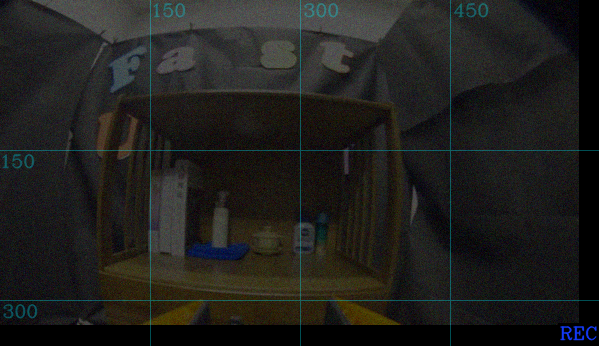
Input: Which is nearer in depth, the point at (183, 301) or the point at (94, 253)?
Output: point at (183, 301)
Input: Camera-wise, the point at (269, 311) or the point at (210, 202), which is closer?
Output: point at (269, 311)
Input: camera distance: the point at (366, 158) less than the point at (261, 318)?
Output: no
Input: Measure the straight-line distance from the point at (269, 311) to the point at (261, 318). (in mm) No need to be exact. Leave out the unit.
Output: 22
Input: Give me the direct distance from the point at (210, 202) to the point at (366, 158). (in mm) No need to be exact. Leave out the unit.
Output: 548
